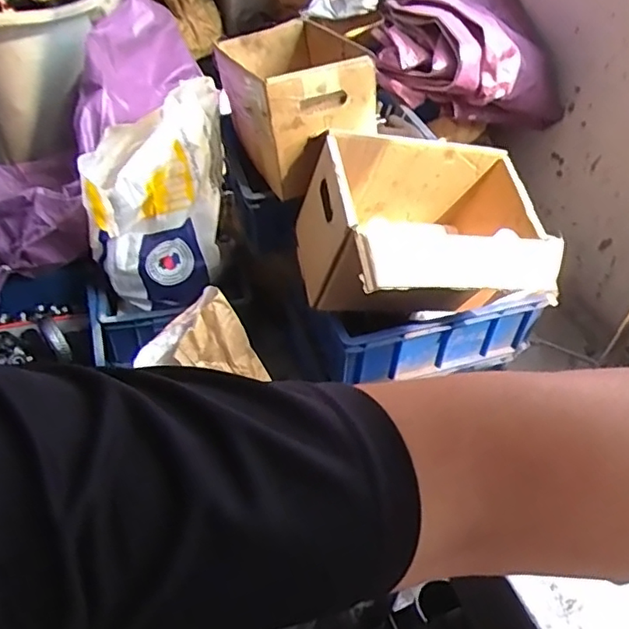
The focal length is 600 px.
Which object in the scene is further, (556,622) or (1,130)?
(1,130)

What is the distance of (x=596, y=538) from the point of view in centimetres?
23.5

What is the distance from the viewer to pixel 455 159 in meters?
0.959

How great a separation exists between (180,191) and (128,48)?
499 millimetres

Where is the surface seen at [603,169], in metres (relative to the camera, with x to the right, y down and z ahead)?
(0.614, -0.308, 1.266)

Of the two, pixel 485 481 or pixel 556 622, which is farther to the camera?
pixel 556 622

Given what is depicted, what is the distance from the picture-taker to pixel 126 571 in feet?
0.668

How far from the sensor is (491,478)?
0.744ft

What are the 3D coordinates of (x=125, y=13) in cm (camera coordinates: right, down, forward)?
(-40.7, -64.9, 128.7)

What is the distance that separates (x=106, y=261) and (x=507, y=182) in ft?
2.373

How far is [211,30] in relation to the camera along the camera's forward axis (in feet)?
5.571

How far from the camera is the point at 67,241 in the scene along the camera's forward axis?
1084mm

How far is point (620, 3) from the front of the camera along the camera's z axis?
1.142m

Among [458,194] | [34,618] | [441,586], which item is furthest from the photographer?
[458,194]

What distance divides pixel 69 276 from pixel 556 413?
3.753 feet

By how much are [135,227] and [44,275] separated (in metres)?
0.253

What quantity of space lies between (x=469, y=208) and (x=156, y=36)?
31.20 inches

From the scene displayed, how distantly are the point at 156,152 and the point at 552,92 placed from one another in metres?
0.854

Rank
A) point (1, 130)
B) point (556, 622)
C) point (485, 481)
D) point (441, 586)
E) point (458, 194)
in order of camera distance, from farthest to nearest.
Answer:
point (1, 130)
point (458, 194)
point (441, 586)
point (556, 622)
point (485, 481)

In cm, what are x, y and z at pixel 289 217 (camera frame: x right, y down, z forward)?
(-4.4, -17.2, 105.8)

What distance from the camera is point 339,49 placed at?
101.5 centimetres

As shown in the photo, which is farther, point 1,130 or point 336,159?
point 1,130

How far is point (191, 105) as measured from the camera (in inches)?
39.97
